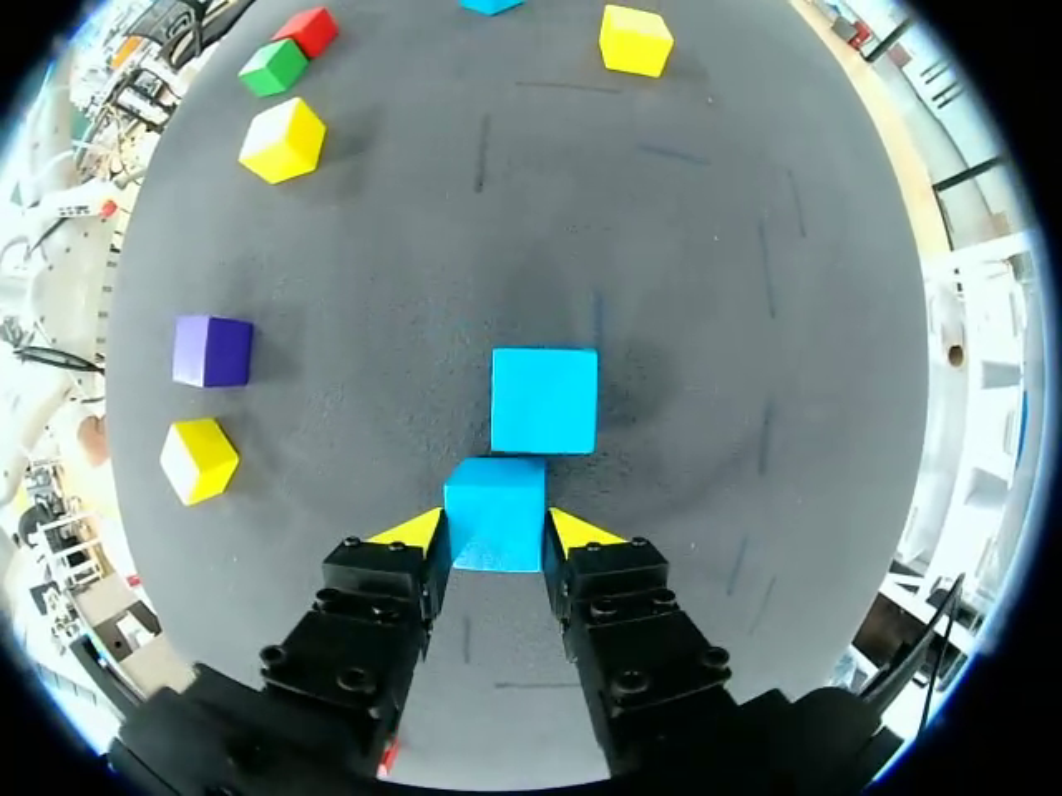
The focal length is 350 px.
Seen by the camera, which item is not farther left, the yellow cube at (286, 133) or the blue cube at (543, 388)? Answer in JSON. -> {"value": "the blue cube"}
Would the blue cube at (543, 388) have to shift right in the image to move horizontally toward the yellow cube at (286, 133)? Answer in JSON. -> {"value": "no"}
